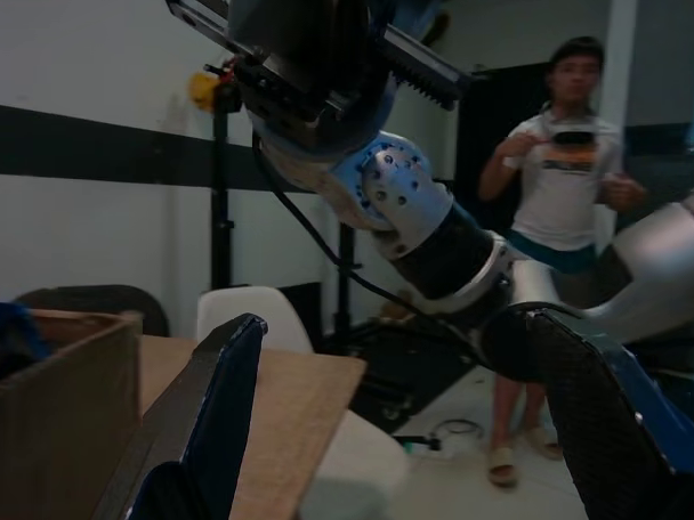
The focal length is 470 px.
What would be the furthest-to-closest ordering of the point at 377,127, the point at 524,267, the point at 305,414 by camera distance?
the point at 305,414 → the point at 524,267 → the point at 377,127

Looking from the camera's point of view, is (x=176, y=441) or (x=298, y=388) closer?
(x=176, y=441)

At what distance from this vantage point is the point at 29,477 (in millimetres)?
206

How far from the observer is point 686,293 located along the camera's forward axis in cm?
26.0

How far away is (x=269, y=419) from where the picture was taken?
54.8 cm

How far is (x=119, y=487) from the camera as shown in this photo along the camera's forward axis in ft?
0.200

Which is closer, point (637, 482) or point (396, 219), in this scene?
point (637, 482)

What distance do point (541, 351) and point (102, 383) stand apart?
0.778 ft

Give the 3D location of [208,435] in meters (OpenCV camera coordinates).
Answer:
(-0.022, 0.027, 0.072)

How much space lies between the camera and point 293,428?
0.535m

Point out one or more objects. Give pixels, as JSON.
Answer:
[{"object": "person", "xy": [562, 162]}]

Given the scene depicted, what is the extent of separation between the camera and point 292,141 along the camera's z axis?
221mm

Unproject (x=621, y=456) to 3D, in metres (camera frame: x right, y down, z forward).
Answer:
(0.043, 0.031, 0.071)

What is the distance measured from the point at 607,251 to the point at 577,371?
0.245m

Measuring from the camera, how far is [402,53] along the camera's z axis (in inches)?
6.72

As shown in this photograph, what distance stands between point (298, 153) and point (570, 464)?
18.1 cm

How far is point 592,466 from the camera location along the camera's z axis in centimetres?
8.0

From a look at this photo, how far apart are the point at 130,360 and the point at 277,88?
0.628 ft
